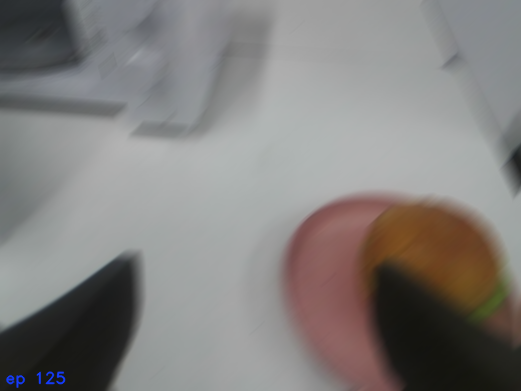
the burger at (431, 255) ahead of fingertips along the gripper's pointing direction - 0.16 m.
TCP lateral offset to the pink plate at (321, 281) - Right 0.06 m.
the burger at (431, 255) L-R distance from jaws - Right 0.13 m.
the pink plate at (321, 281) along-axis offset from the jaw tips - 0.23 m.
